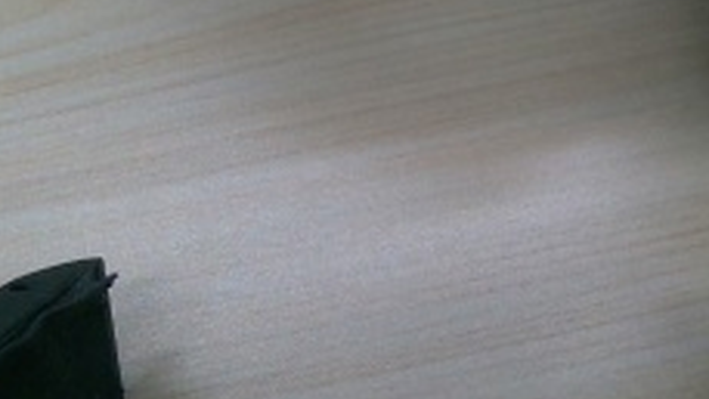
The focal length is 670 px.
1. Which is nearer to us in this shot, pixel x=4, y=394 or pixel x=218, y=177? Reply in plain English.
Looks like pixel x=4, y=394.
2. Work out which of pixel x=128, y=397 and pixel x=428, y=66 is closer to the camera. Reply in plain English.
The closer one is pixel x=128, y=397.
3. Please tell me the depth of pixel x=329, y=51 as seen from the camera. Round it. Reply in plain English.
0.13 m or so.
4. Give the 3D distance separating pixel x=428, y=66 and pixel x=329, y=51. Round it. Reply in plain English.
Best guess: 0.02 m.
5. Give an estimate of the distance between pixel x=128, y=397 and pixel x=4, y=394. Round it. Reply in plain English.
My estimate is 0.04 m.
